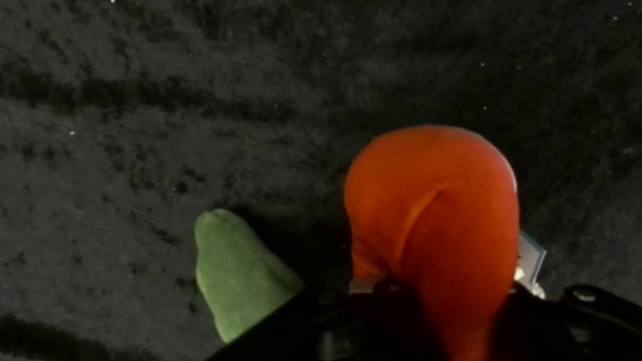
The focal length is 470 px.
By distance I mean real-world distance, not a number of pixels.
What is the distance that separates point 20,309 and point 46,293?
1.7 cm

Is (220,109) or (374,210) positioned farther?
(220,109)

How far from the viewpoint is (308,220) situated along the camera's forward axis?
21.6 centimetres

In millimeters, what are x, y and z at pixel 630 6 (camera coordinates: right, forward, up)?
(120, 185, 68)

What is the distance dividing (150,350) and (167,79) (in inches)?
5.45

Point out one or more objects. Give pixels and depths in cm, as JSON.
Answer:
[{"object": "red radish", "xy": [434, 188], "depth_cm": 12.5}]

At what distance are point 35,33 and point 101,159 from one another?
55mm

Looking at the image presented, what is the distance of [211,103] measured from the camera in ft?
0.660

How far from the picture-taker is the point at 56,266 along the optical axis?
8.95 inches

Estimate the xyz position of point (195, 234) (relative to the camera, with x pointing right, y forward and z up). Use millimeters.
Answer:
(-57, 217, -25)

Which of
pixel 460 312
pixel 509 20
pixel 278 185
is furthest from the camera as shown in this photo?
pixel 278 185

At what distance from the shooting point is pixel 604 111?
0.198 metres

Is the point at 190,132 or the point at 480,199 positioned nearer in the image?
the point at 480,199

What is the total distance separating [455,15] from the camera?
0.616 feet

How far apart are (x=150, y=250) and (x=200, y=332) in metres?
0.050

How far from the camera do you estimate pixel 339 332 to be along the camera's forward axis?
0.378ft

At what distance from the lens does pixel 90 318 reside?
237mm

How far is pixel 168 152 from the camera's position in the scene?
0.683ft
